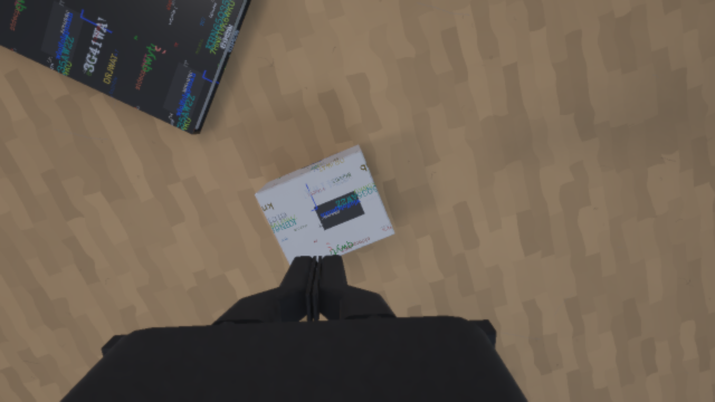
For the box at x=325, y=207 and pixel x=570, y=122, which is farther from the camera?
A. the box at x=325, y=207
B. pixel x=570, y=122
B
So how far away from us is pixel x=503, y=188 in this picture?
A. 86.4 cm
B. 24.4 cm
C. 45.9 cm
B
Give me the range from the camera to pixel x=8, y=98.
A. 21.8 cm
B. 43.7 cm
A
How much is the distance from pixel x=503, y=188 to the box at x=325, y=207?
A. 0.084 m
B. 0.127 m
B
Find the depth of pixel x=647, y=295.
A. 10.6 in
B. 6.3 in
A
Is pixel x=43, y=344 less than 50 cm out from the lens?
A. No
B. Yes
B
